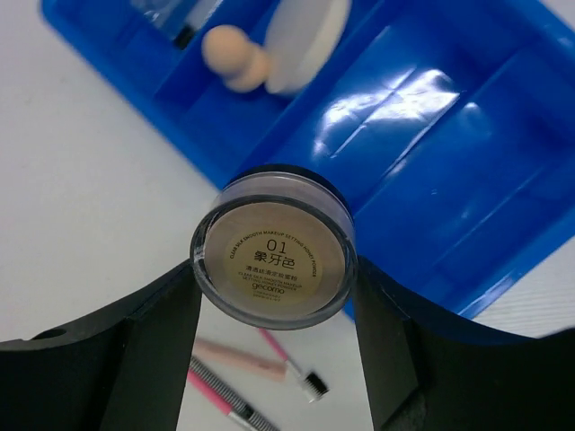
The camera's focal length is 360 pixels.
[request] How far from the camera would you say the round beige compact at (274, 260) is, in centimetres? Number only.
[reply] 12.9
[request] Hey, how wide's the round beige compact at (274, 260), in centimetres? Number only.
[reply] 5.8
